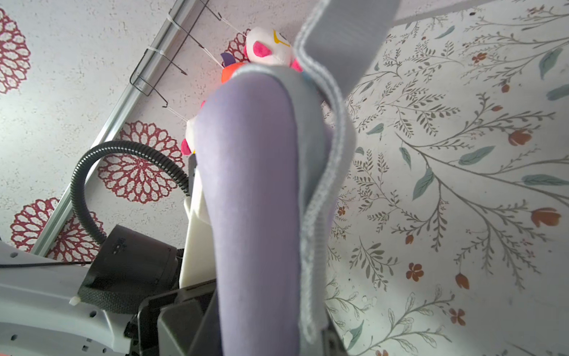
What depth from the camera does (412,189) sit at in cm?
29.7

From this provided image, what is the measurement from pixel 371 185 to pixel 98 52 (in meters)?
0.610

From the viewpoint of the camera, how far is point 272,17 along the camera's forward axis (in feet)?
1.879

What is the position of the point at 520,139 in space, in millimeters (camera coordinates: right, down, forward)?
(216, -34, 236)

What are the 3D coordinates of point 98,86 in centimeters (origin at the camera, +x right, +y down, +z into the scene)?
(-42.7, -19.6, 51.0)

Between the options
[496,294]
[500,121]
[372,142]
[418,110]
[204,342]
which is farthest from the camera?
[372,142]

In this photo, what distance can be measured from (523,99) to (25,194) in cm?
91.6

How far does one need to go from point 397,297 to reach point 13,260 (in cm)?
36.3

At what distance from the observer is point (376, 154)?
368 mm

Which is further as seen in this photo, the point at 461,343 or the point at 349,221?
the point at 349,221

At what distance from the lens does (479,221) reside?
0.232 metres

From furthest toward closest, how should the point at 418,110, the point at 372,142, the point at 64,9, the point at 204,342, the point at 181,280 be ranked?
1. the point at 64,9
2. the point at 372,142
3. the point at 418,110
4. the point at 181,280
5. the point at 204,342

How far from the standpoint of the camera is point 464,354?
0.659 feet

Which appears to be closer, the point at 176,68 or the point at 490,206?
the point at 490,206

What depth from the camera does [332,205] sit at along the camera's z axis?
0.203 feet

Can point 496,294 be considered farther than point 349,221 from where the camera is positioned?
No

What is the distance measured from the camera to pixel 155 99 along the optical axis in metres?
0.547

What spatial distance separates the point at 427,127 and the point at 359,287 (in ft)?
0.669

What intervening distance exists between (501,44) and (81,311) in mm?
520

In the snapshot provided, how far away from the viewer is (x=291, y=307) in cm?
6.3

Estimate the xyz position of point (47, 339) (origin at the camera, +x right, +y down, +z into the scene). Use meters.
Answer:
(-0.271, 0.172, 0.267)

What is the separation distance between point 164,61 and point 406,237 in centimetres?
55.4

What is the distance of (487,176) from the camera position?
244mm
